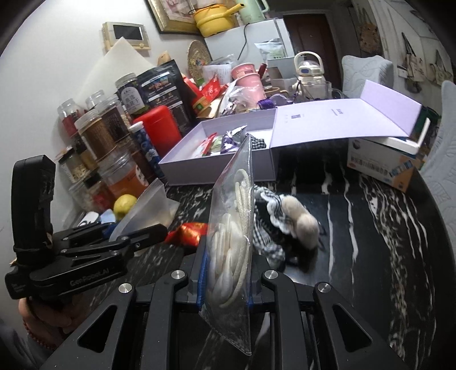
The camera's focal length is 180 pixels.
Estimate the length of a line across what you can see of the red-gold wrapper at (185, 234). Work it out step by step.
True span ~ 3.0 cm
Edge pixels: (185, 246), (186, 222)
Span in pixels = sqrt((186 - 185)**2 + (246 - 222)**2) = 24 px
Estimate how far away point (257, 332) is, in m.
0.123
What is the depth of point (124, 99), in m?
0.328
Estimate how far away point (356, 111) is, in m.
0.230
